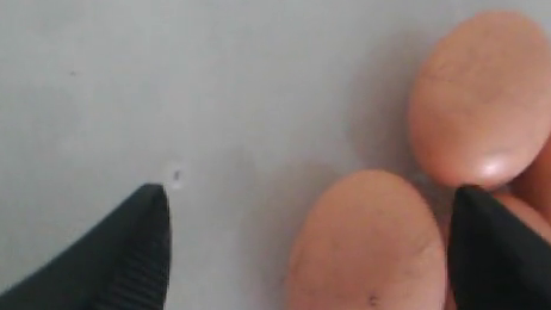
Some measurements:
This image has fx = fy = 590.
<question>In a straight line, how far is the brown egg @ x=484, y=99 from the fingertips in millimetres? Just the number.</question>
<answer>68</answer>
